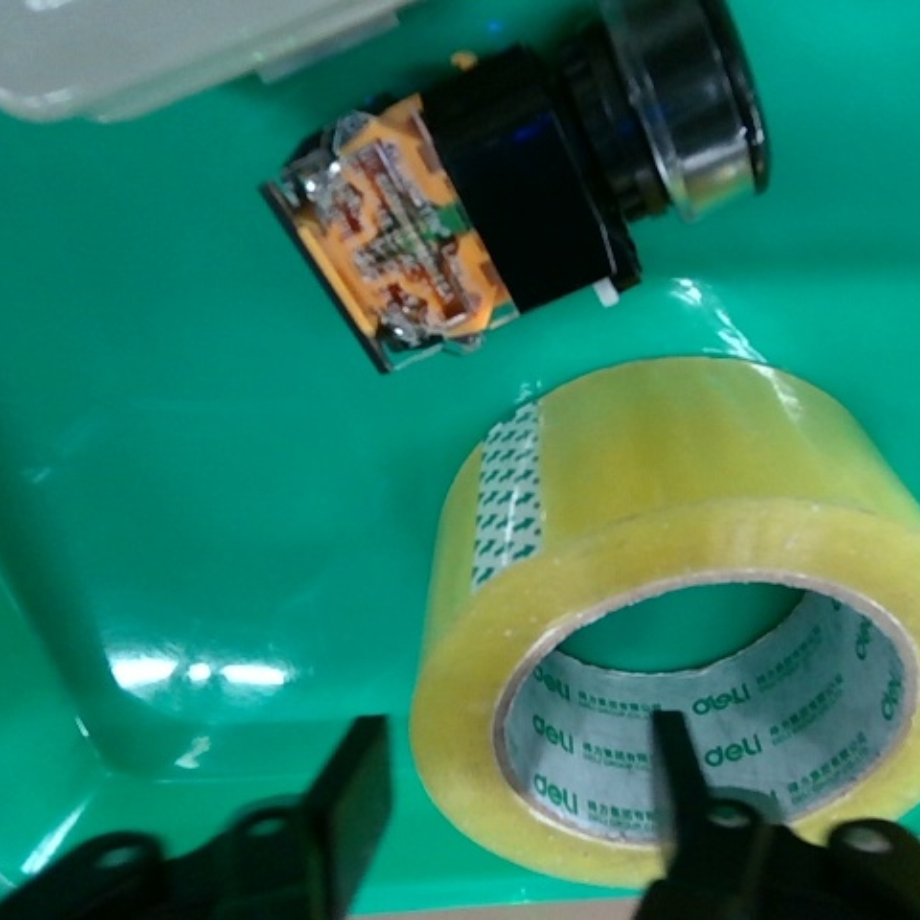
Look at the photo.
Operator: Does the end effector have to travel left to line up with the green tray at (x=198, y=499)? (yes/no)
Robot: Yes
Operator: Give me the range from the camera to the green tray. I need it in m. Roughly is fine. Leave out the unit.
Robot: 0.16
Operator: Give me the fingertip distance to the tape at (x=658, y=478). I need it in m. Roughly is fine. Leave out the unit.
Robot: 0.08
